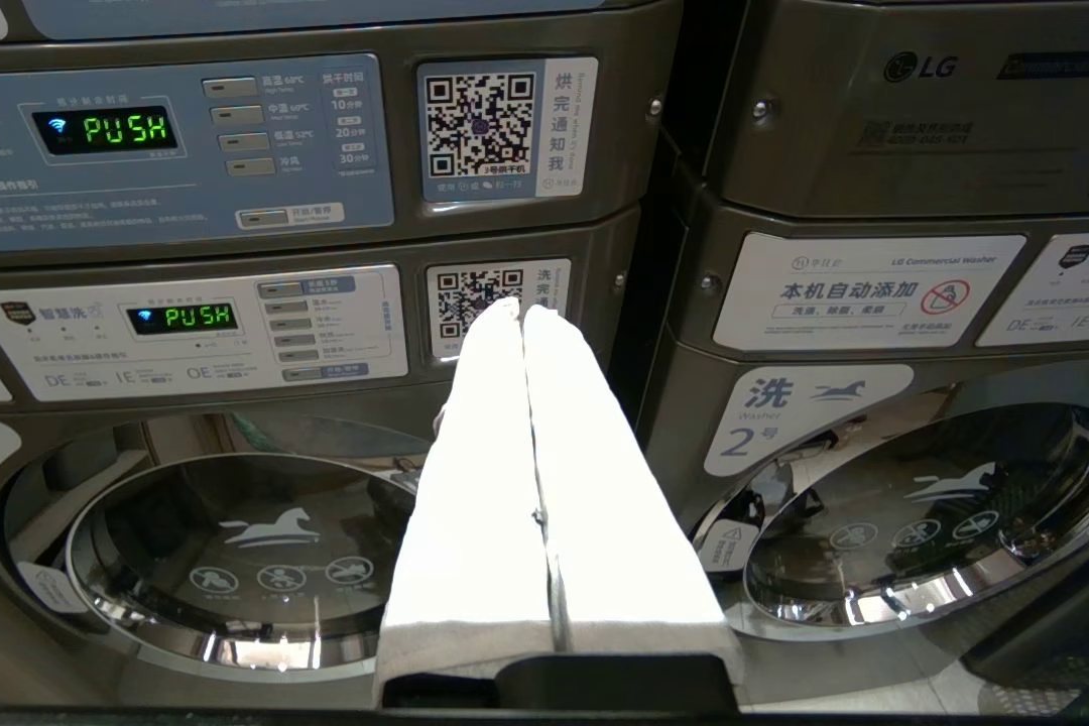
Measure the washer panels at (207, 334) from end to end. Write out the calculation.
Physical size ≈ 28.8 cm
Edges: (2, 348), (403, 322)
Size in the image = √((403 − 2)² + (348 − 322)²) = 402 px
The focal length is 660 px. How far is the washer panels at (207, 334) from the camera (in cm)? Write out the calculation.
Distance from the camera = focal length × physical size / size in the image = 660 × 28.8 / 402 = 47.3 cm
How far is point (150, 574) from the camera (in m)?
0.739
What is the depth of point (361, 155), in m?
0.386
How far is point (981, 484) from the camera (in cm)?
73.5
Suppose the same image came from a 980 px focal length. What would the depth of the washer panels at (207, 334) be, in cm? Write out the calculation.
Distance from the camera = focal length × physical size / size in the image = 980 × 28.8 / 402 = 70.2 cm
